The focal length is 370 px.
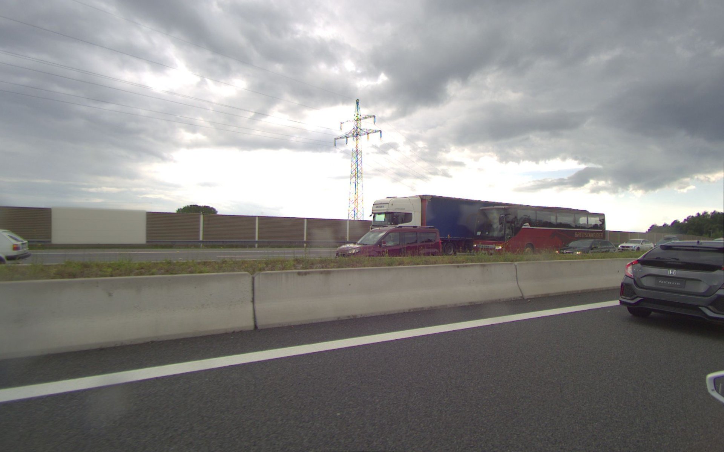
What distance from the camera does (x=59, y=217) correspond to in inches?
1128

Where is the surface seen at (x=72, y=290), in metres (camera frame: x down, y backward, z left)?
(0.72, -4.51, 3.56)

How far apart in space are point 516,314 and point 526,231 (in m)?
19.5

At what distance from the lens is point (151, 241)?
31.7 metres

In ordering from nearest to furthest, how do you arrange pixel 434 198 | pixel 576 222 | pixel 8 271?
pixel 8 271 < pixel 434 198 < pixel 576 222

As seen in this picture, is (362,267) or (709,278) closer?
(709,278)

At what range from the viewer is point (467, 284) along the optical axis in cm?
783

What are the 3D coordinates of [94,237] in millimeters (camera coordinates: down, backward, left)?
(646, -28160, 20516)

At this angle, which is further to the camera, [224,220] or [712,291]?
[224,220]

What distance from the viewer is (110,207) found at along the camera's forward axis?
30233 millimetres

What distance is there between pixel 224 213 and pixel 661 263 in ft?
113

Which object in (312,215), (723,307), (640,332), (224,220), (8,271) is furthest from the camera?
(312,215)

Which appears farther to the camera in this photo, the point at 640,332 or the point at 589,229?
the point at 589,229

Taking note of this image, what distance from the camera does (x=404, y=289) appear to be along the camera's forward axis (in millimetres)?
6996

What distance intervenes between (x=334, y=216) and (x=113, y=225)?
20.0 m

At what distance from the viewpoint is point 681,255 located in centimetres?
492

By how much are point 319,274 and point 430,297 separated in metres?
2.32

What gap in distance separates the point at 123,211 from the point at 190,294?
31029mm

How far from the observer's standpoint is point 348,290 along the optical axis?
6.41 meters

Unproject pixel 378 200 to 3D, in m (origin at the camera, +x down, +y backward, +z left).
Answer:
(-1.82, -25.03, -0.93)

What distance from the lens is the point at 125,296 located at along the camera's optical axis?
15.6 ft

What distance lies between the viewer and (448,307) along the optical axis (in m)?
7.14

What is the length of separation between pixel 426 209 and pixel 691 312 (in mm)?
20503
